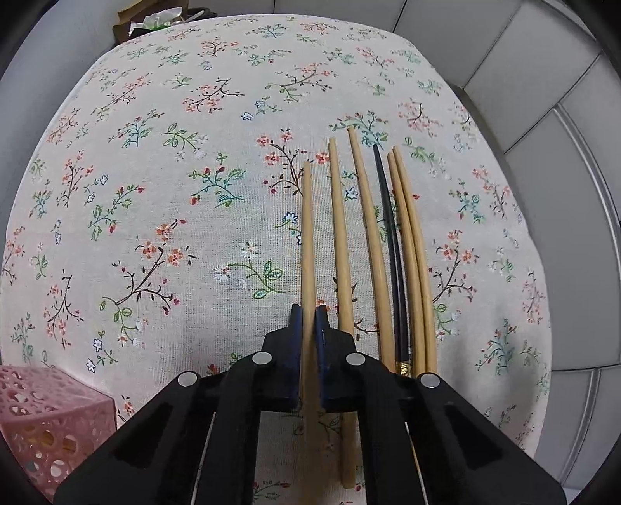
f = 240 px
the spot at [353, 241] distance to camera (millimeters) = 146
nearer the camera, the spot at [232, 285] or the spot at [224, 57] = spot at [232, 285]
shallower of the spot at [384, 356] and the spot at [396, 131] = spot at [384, 356]
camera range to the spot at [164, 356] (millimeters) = 109
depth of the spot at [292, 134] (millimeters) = 164
